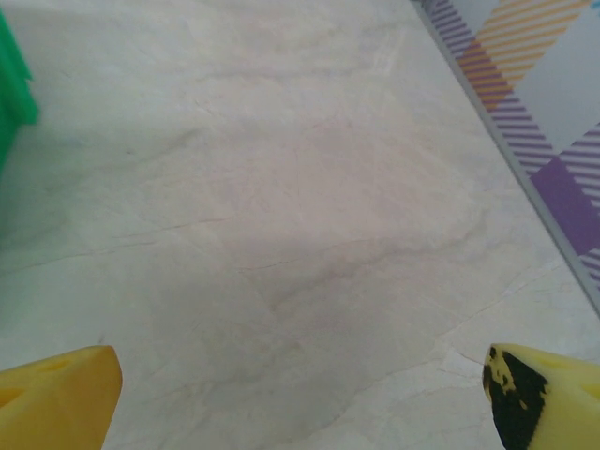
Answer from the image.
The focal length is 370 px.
Question: Looking at this photo, what's the depth of the point at 464,202? (Unit: millimeters) Number only.
Answer: 262

Question: Of the point at 17,157 and the point at 83,49, which is a longer way from the camera?
Answer: point at 83,49

Question: Distance to the point at 143,172 exceeds distance to the point at 232,335 by how much? (Unit: millimeters) Number only.
Answer: 35

Question: So how far away from us is the point at 242,194 in this picture? (Unit: millimeters) Number only.
Answer: 225

Question: What depth would a depth sensor at the camera report for the point at 336,163? (Unit: millimeters) Number only.
Answer: 254

Question: How far apart, point to point, are the point at 242,194 and the point at 143,172? (Unit: millimeters) Number only.
Answer: 59

